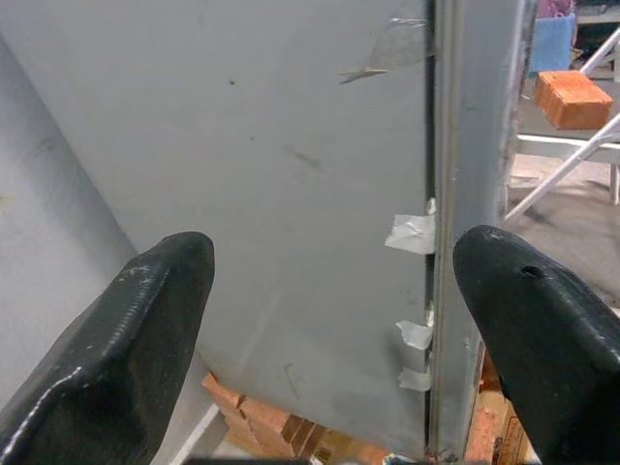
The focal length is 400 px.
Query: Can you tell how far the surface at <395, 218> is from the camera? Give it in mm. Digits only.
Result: 298
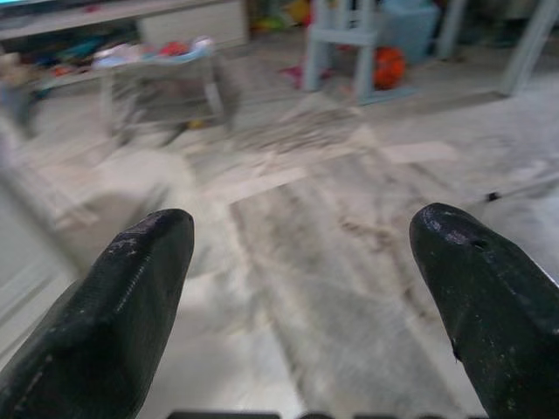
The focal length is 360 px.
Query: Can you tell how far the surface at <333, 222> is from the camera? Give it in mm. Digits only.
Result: 1111
